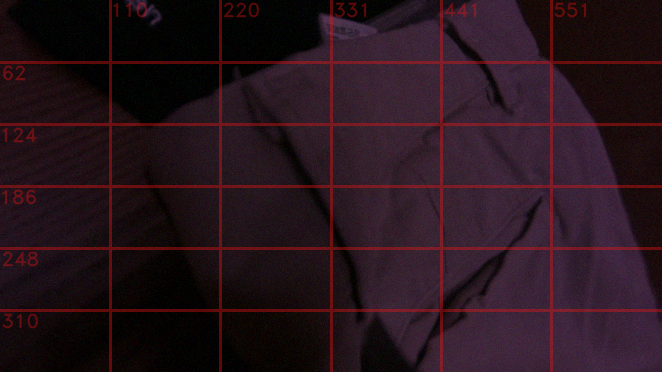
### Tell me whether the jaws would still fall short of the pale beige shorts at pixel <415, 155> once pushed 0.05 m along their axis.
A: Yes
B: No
A: Yes

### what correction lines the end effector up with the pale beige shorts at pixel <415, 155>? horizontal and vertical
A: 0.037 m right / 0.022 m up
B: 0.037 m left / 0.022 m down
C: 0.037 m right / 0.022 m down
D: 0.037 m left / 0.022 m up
A: 0.037 m right / 0.022 m up

